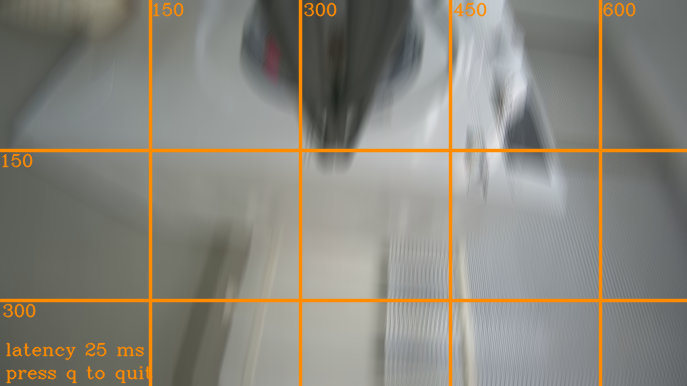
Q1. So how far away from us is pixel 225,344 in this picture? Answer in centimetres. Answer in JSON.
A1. {"value_cm": 113}

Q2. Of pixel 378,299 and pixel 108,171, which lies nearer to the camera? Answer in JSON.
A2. {"value": "pixel 108,171"}

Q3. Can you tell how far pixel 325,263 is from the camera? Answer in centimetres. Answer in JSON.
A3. {"value_cm": 126}

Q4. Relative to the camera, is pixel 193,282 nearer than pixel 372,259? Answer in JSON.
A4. {"value": true}

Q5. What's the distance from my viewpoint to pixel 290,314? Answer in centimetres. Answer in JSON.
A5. {"value_cm": 116}

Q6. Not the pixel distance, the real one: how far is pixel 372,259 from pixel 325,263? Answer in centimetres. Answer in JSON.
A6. {"value_cm": 23}

